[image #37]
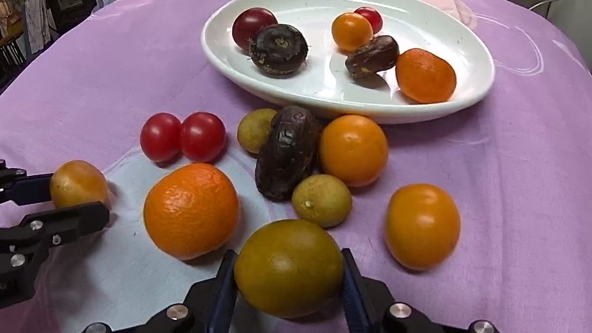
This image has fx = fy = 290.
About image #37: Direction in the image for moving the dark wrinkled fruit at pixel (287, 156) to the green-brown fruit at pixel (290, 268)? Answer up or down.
down
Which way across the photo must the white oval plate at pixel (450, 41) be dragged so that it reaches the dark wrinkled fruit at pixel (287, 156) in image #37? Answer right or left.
left
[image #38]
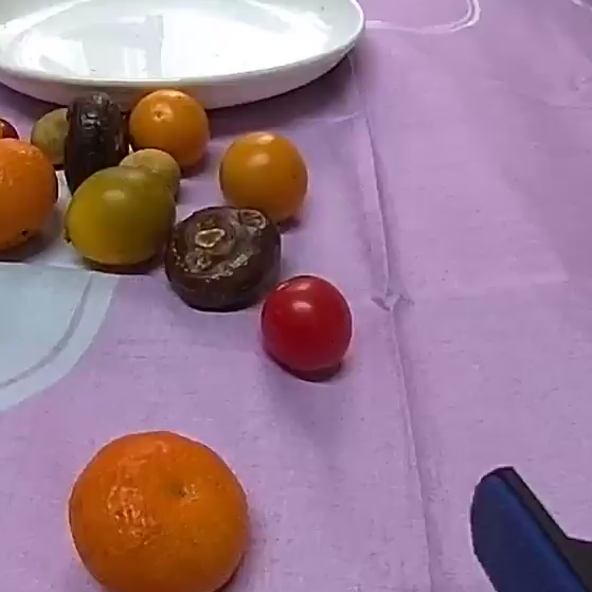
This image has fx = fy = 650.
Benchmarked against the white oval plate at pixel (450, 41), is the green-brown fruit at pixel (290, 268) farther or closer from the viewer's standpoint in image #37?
closer
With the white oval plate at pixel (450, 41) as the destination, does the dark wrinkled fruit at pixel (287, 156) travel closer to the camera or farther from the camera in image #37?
farther
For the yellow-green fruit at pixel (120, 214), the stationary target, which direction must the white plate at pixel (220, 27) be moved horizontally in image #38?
left
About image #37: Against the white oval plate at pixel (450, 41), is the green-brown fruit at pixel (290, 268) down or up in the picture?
down
